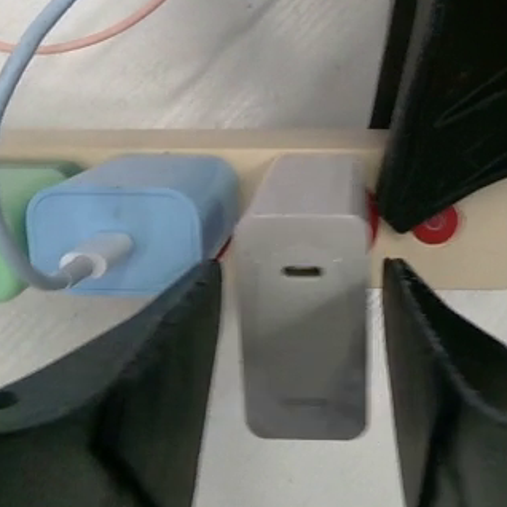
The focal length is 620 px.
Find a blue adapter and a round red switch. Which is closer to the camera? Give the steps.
Blue adapter: pixel (172, 201), depth ≈ 14.3 cm
Round red switch: pixel (439, 228), depth ≈ 18.4 cm
Compare the depths: 14.3 < 18.4
Answer: blue adapter
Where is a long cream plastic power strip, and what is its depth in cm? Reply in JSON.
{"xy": [488, 252], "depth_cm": 18.8}
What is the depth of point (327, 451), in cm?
26.0
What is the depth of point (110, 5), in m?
0.268
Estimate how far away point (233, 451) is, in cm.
25.1
